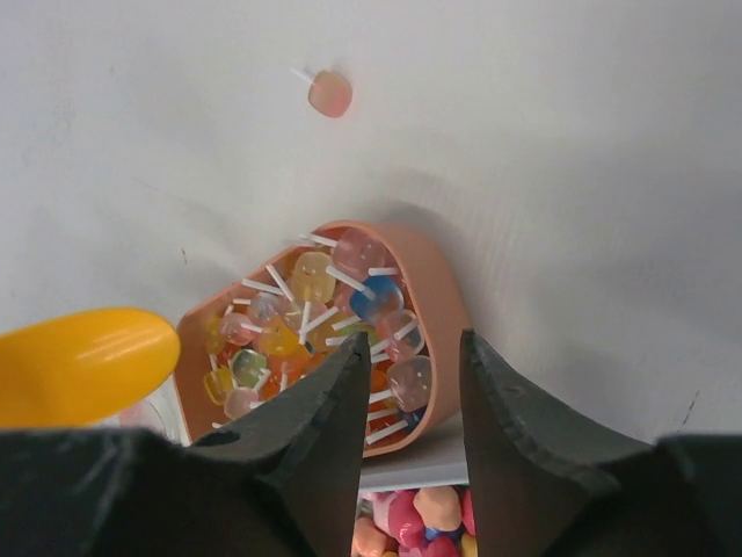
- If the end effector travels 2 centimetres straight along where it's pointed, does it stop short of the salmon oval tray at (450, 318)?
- Yep
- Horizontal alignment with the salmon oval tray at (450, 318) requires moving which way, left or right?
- Right
